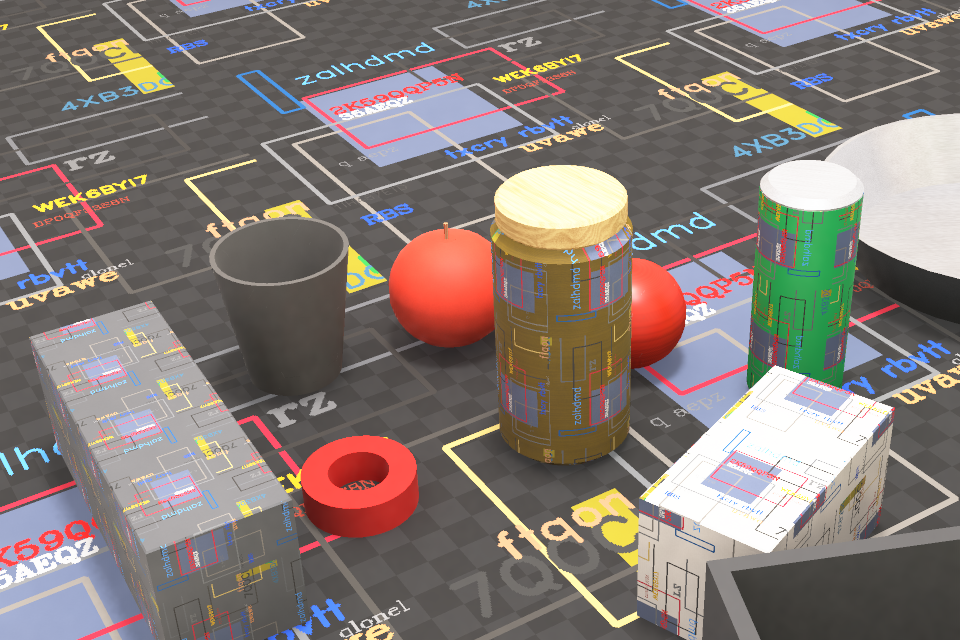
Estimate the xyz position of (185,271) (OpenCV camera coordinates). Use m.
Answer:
(-0.198, -0.033, 0.955)

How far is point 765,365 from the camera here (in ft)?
2.562

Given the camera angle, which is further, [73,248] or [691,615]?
[73,248]

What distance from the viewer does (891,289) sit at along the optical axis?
0.878 meters

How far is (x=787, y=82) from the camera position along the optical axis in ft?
3.849

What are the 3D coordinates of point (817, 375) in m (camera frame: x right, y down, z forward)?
(0.184, 0.030, 0.774)

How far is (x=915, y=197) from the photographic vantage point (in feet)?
3.241

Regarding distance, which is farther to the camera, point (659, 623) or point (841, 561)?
point (659, 623)

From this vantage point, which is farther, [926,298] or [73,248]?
[73,248]

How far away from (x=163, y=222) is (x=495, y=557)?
433 mm

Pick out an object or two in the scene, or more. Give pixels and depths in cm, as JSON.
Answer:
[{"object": "jar", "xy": [562, 313], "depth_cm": 70.2}, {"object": "can", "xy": [804, 270], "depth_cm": 73.8}]

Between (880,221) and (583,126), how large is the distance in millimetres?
261

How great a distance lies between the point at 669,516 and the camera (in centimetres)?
61.9

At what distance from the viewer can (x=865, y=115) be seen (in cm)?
111.3

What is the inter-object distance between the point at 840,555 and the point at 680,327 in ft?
0.818

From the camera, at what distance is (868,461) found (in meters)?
0.664

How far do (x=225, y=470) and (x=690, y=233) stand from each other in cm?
43.0

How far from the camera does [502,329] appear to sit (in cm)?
73.0
